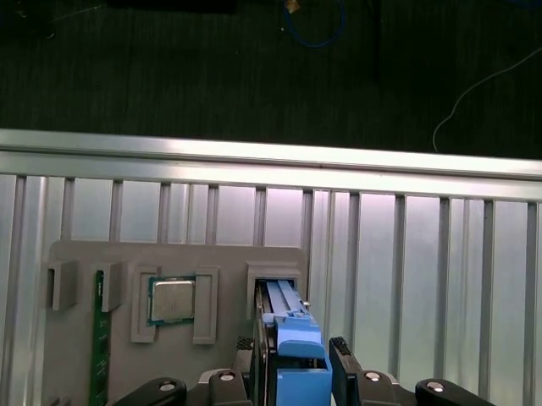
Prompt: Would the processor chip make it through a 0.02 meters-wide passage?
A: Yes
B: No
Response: B: No

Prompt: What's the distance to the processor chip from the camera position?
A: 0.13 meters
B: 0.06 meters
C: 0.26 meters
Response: C: 0.26 meters

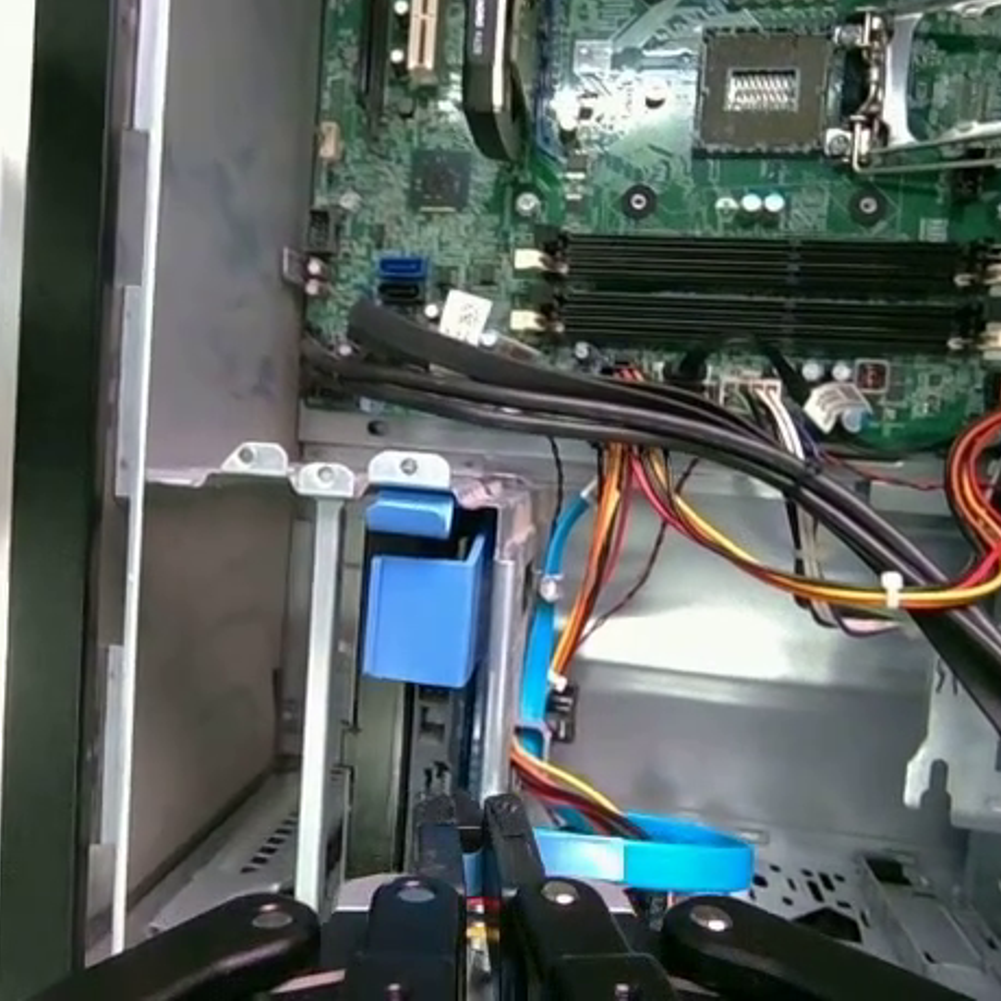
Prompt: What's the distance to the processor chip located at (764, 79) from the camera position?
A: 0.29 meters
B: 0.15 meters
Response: A: 0.29 meters

